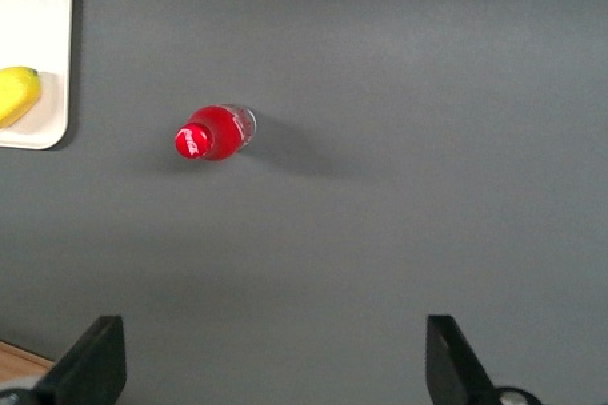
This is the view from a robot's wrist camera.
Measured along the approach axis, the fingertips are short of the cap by 25.2 cm.
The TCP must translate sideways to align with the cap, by 7.6 cm left.
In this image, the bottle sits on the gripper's left.
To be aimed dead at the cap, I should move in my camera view up.
